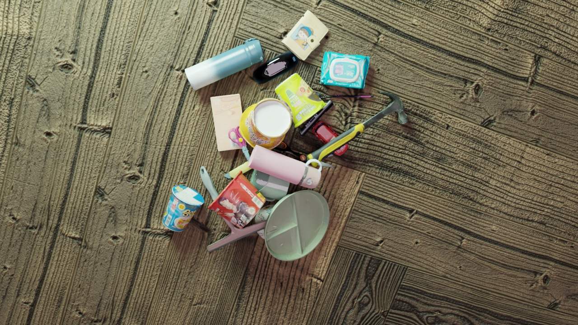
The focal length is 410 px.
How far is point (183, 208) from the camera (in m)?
1.157
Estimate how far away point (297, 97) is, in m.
1.101
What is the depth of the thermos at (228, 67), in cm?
113.8
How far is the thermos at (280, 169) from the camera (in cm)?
113.9
